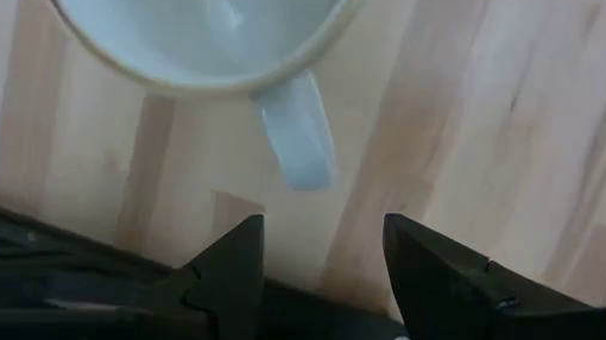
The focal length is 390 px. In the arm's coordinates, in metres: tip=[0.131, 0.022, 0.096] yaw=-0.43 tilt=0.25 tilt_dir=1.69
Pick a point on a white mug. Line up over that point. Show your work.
White mug: at (213, 18)
Spot straight below the gripper: (332, 164)
Offset right in the picture ~ -0.066 m
Offset up in the picture ~ 0.082 m
Picture right, in the arm's axes = (cos(yaw), sin(yaw)) = (cos(-0.43), sin(-0.43)) = (0.909, -0.417)
Picture up, in the arm's axes = (-sin(yaw), cos(yaw)) = (0.417, 0.909)
Move = offset right * picture right + offset up * picture up = -0.066 * (0.909, -0.417) + 0.082 * (0.417, 0.909) = (-0.026, 0.102) m
New position = tip + move = (0.131, 0.022) + (-0.026, 0.102) = (0.105, 0.124) m
Distance to move = sqrt((-0.026)**2 + 0.102**2) = 0.105 m
Lined up already (within 0.02 m)? 0.105 >= 0.02, so no
